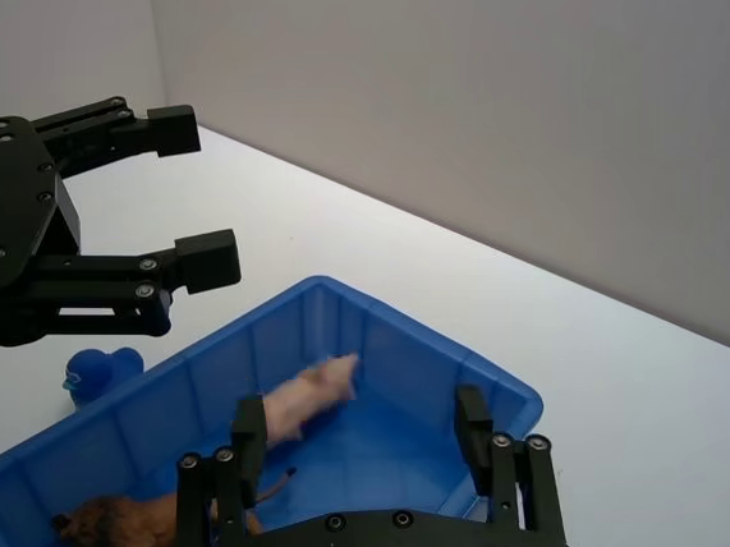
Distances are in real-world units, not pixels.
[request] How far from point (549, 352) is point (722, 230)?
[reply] roughly 0.166 m
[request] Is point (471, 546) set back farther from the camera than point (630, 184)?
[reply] no
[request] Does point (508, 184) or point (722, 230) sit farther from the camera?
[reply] point (508, 184)
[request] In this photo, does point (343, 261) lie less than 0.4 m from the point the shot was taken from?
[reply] no
